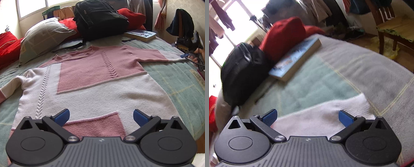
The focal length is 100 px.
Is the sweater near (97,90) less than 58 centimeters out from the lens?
yes
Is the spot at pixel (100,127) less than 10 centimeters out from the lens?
no
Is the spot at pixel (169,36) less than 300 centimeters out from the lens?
yes
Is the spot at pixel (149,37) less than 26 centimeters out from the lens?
no
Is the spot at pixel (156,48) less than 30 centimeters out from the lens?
no
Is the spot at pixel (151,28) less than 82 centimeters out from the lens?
no
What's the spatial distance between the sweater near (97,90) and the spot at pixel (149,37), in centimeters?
60.7
